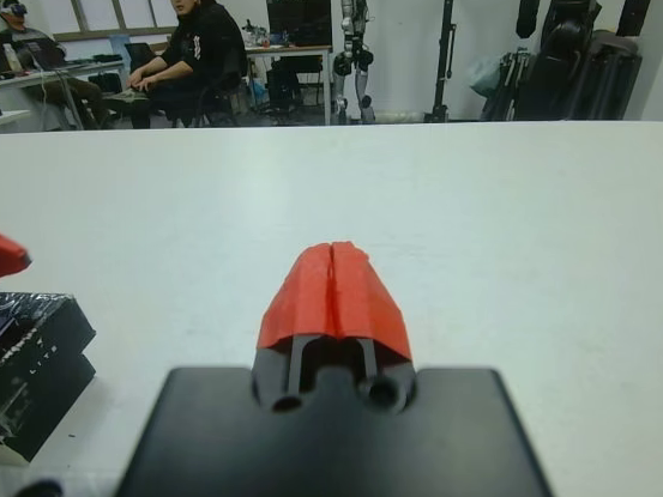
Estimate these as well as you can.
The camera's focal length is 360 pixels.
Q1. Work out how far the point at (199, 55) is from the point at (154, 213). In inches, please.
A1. About 84.0 in, straight-line.

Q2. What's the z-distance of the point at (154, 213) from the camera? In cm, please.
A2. Around 33.5 cm.

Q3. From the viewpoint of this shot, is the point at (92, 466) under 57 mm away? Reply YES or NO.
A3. NO

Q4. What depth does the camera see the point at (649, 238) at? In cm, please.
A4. Roughly 25.4 cm from the viewpoint.

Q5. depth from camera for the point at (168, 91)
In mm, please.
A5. I'd estimate 2151 mm.

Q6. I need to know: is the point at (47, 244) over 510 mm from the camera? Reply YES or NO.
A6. NO

